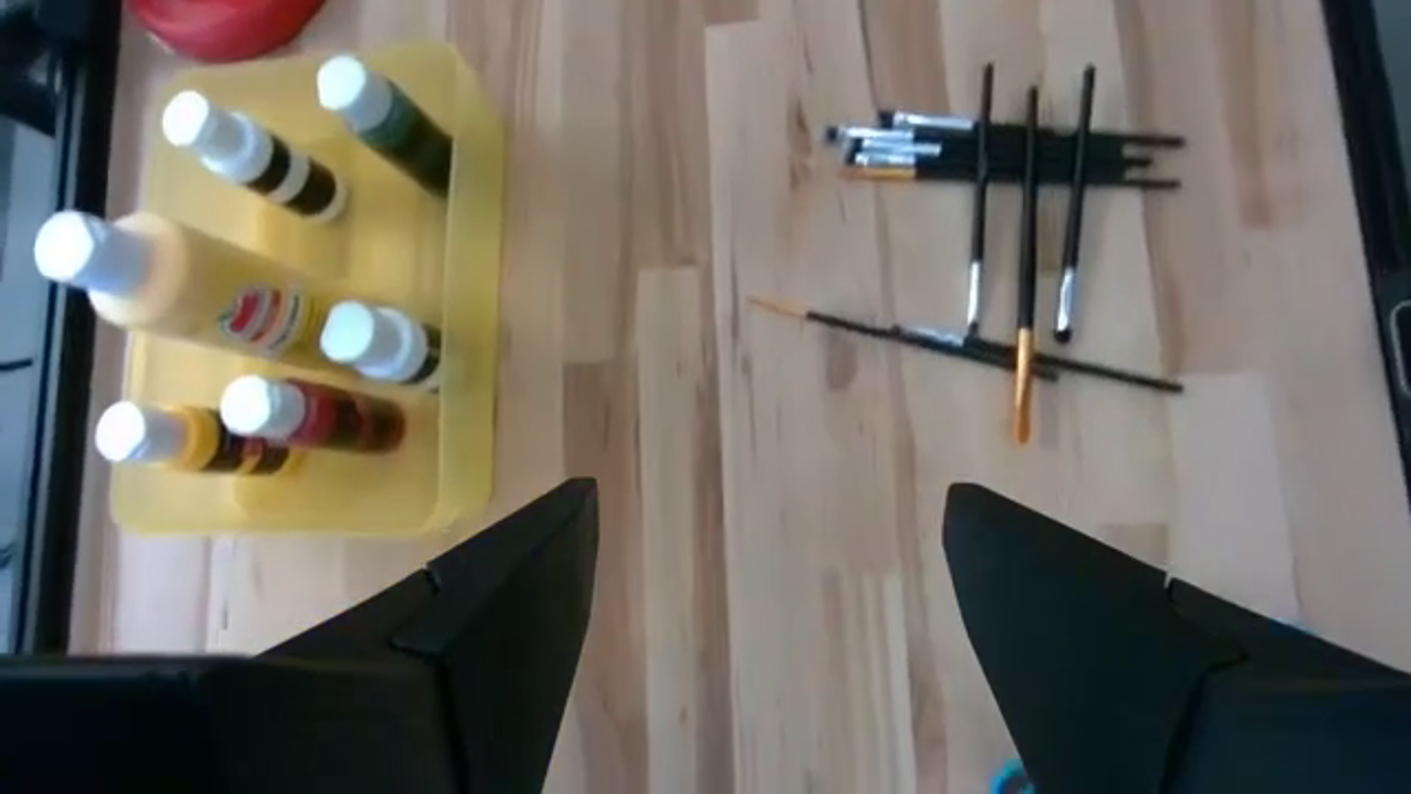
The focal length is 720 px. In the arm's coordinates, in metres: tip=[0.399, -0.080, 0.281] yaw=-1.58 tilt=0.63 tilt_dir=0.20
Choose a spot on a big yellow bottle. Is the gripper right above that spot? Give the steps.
Big yellow bottle: at (179, 285)
Spot straight below the gripper: (813, 578)
Offset right in the image ≈ -0.249 m
Offset up in the image ≈ 0.114 m
Image right, in the arm's axes = (cos(yaw), sin(yaw)) = (cos(-1.58), sin(-1.58)) = (-0.009, -1.000)
Image up, in the arm's axes = (-sin(yaw), cos(yaw)) = (1.000, -0.009)
Move = offset right × image right + offset up × image up = -0.249 × (-0.009, -1.000) + 0.114 × (1.000, -0.009) = (0.116, 0.248) m
Goal = tip + move = (0.399, -0.080) + (0.116, 0.248) = (0.515, 0.168) m
Length of the move = √(0.116² + 0.248²) = 0.274 m
Lined up (within 0.02 m)? 0.274 ≥ 0.02, so no
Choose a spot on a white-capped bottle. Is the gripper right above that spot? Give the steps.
White-capped bottle: at (248, 155)
Spot straight below the gripper: (813, 578)
Offset right in the image ≈ -0.277 m
Offset up in the image ≈ 0.210 m
Image right, in the arm's axes = (cos(yaw), sin(yaw)) = (cos(-1.58), sin(-1.58)) = (-0.009, -1.000)
Image up, in the arm's axes = (-sin(yaw), cos(yaw)) = (1.000, -0.009)
Move = offset right × image right + offset up × image up = -0.277 × (-0.009, -1.000) + 0.210 × (1.000, -0.009) = (0.212, 0.275) m
Goal = tip + move = (0.399, -0.080) + (0.212, 0.275) = (0.611, 0.195) m
Length of the move = √(0.212² + 0.275²) = 0.347 m
Lined up (within 0.02 m)? 0.347 ≥ 0.02, so no
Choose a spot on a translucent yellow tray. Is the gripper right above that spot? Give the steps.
Translucent yellow tray: at (408, 250)
Spot straight below the gripper: (813, 578)
Offset right in the image ≈ -0.231 m
Offset up in the image ≈ 0.192 m
Image right, in the arm's axes = (cos(yaw), sin(yaw)) = (cos(-1.58), sin(-1.58)) = (-0.009, -1.000)
Image up, in the arm's axes = (-sin(yaw), cos(yaw)) = (1.000, -0.009)
Move = offset right × image right + offset up × image up = -0.231 × (-0.009, -1.000) + 0.192 × (1.000, -0.009) = (0.194, 0.229) m
Goal = tip + move = (0.399, -0.080) + (0.194, 0.229) = (0.593, 0.149) m
Length of the move = √(0.194² + 0.229²) = 0.300 m
Lined up (within 0.02 m)? 0.300 ≥ 0.02, so no
